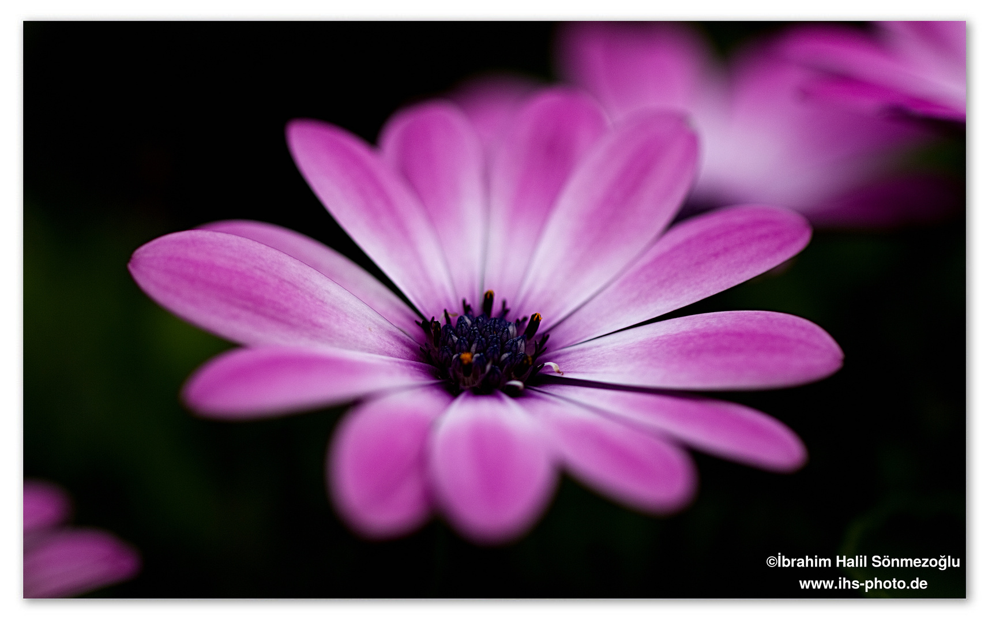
### Looking at the flower disc floret at (484, 348), how wide is it (centimeters)? Roughly is fine.
1 centimeter

### Please give distance of the elongated petal at (707, 353) from the flower disc floret at (484, 348). Report lengths in centimeters. Roughly is fine.
2 centimeters

